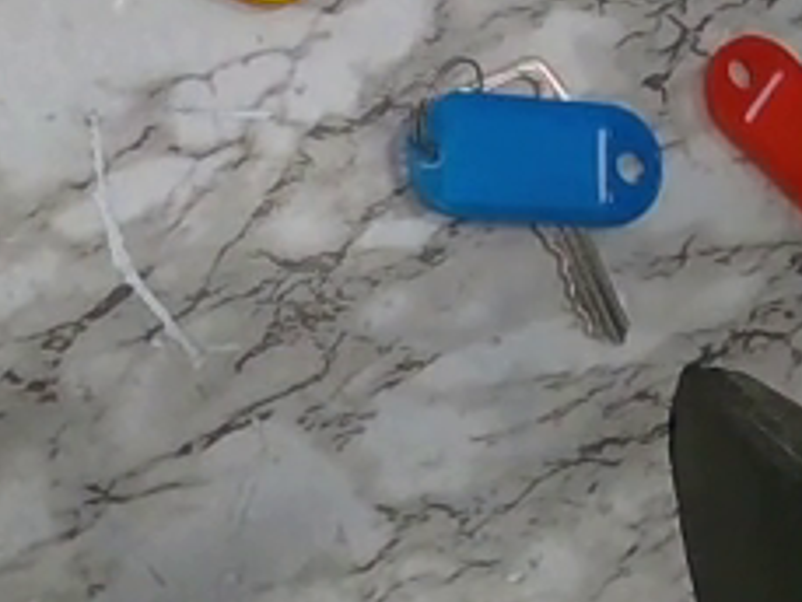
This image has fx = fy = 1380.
Input: To shift a digital zoom from framing the blue-tagged key near x=499, y=159 to framing the red-tagged key near x=768, y=106, which horizontal direction must the view pan in the image, left or right?
Output: right
Input: An instruction says 'move ___ from the blue-tagged key near x=499, y=159 to reach the red-tagged key near x=768, y=106' in the camera's view. Which word would make it wrong, right or left?
Output: left
